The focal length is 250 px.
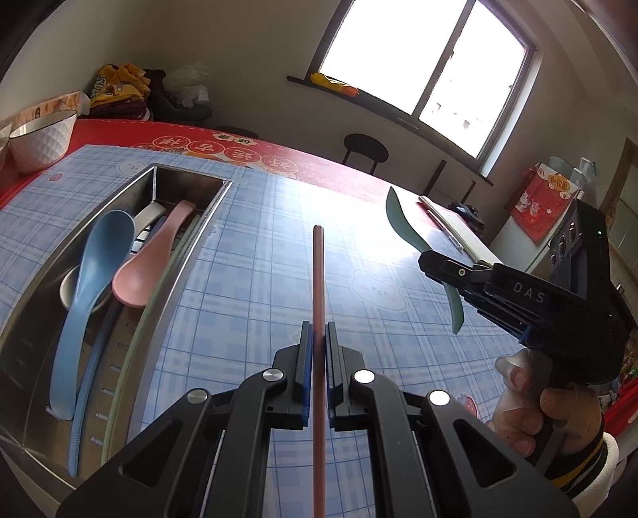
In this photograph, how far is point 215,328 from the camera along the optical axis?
0.148 m

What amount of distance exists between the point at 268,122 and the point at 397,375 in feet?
4.031

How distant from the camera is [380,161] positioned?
117.7cm

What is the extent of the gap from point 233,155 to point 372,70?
3.926 feet

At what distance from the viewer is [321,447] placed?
0.088m

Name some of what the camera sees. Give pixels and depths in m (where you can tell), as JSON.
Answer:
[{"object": "pink chopstick", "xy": [318, 279]}, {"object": "white bowl", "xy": [40, 140]}, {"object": "red tablecloth", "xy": [255, 145], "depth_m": 0.470}, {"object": "blue spoon", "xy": [92, 287]}, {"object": "pink spoon", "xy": [148, 271], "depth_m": 0.141}, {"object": "steel utensil tray", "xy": [188, 255], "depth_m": 0.132}]

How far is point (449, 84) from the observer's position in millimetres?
1073

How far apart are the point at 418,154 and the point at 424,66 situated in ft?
1.946

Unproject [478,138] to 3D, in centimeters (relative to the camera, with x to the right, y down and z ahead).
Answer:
(118.0, -92.8, 132.7)

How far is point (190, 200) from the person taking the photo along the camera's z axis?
22.4cm

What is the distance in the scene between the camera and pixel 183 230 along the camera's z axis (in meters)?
0.202

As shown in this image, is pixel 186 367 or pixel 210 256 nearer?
pixel 186 367

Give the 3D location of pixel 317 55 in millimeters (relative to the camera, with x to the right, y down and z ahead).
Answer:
(3, -1044, 888)

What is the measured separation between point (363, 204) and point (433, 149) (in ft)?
3.919

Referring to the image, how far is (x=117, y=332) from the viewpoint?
111 millimetres

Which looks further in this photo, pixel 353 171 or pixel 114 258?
pixel 353 171

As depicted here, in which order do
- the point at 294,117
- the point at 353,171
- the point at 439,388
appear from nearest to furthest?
1. the point at 439,388
2. the point at 353,171
3. the point at 294,117

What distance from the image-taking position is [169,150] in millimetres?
325
